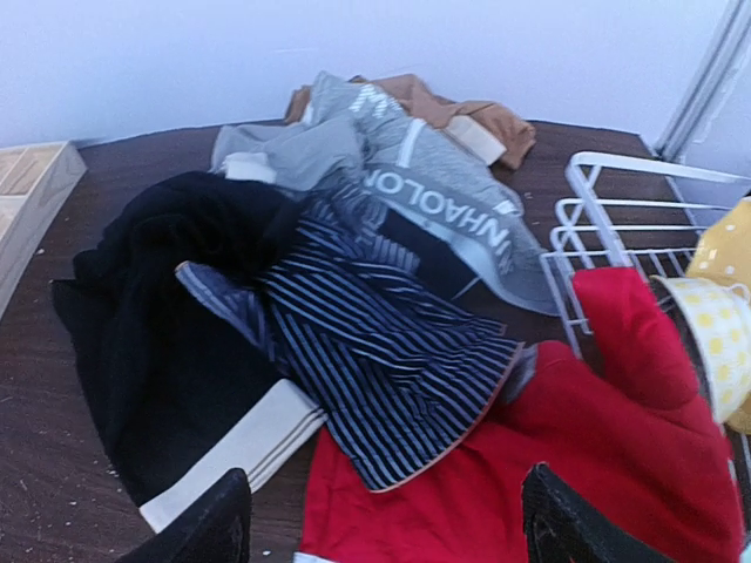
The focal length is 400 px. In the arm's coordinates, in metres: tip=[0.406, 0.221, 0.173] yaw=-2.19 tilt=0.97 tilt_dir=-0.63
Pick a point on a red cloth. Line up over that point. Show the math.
Red cloth: pixel (631, 436)
Going straight down, the gripper lands at: (383, 498)
Error right in the image ≈ 0.118 m
Error up in the image ≈ 0.014 m
Image right, in the arm's axes = (cos(yaw), sin(yaw)) = (cos(-2.19), sin(-2.19)) = (-0.580, -0.814)
Image up, in the arm's axes = (-sin(yaw), cos(yaw)) = (0.814, -0.580)
Move = error right × image right + error up × image up = 0.118 × (-0.580, -0.814) + 0.014 × (0.814, -0.580) = (-0.057, -0.104) m
Goal = tip + move = (0.406, 0.221) + (-0.057, -0.104) = (0.349, 0.117) m
Length of the move = √((-0.057)² + (-0.104)²) = 0.119 m
Lined up to begin with (within 0.02 m)? 0.119 ≥ 0.02, so no
